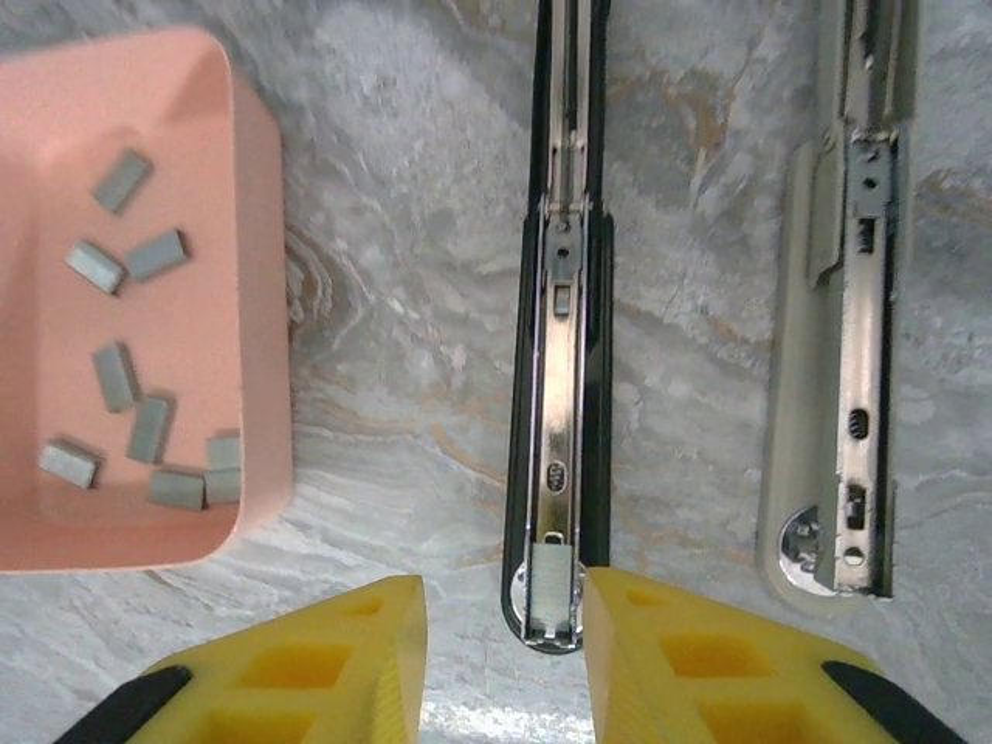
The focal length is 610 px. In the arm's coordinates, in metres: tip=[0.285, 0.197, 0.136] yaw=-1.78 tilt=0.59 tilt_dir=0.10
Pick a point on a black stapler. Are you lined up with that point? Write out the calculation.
Black stapler: at (558, 355)
Spot straight below the gripper: (565, 525)
Gap right in the picture ≈ 0.000 m
Gap up in the picture ≈ 0.051 m
Picture right, in the arm's axes = (cos(yaw), sin(yaw)) = (cos(-1.78), sin(-1.78)) = (-0.208, -0.978)
Picture up, in the arm's axes = (-sin(yaw), cos(yaw)) = (0.978, -0.208)
Move = gap right * picture right + gap up * picture up = 0.000 * (-0.208, -0.978) + 0.051 * (0.978, -0.208) = (0.050, -0.011) m
New position = tip + move = (0.285, 0.197) + (0.050, -0.011) = (0.335, 0.186) m
Distance to move = sqrt(0.050^2 + (-0.011)^2) = 0.051 m
Lined up (within 0.02 m)? 0.051 >= 0.02, so no
